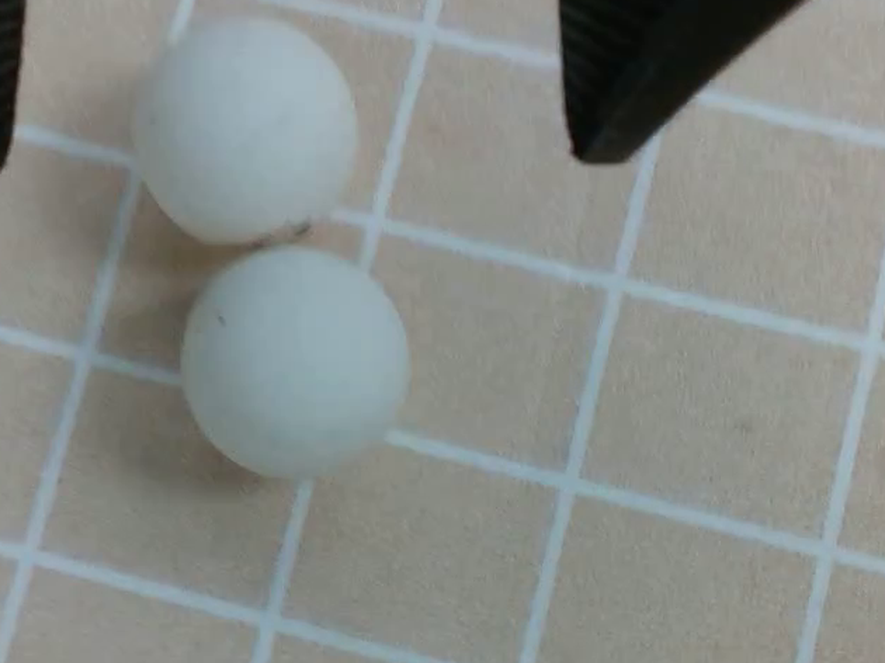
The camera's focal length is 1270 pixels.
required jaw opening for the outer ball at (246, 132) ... 0.038m
